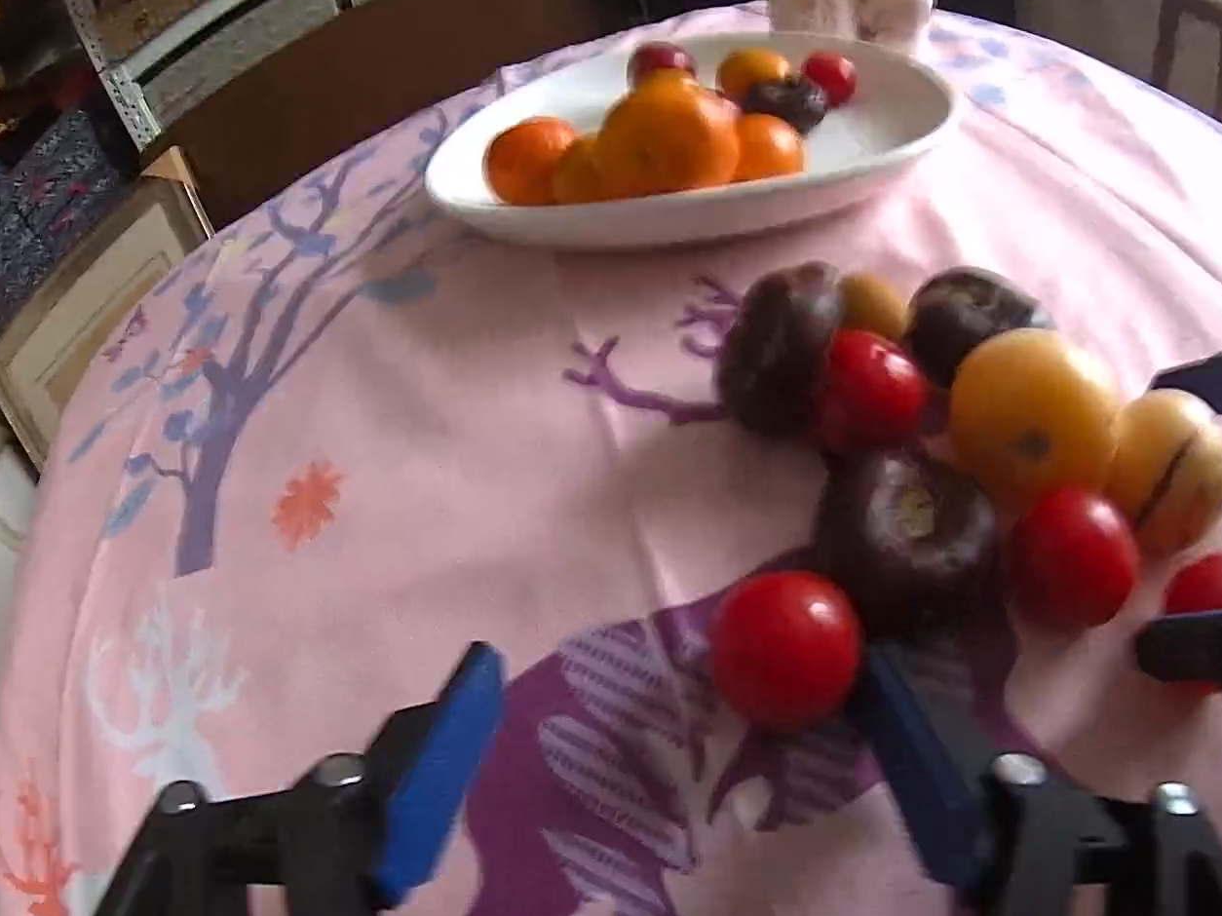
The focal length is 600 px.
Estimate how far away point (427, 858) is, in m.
0.07
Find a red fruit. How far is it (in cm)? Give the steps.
Location: (788, 631)
Edge pixels: (711, 651), (860, 651)
Size in the image = 860 - 711 = 149 px
Physical size: about 2.7 cm
Depth = focal length * physical size / size in the image = 600 * 2.7 / 149 = 10.9 cm
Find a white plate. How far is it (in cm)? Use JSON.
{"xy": [902, 108], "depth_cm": 23.3}
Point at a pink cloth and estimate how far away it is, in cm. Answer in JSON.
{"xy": [377, 438], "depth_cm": 18.3}
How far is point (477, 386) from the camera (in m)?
0.19
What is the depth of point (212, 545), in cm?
17.3
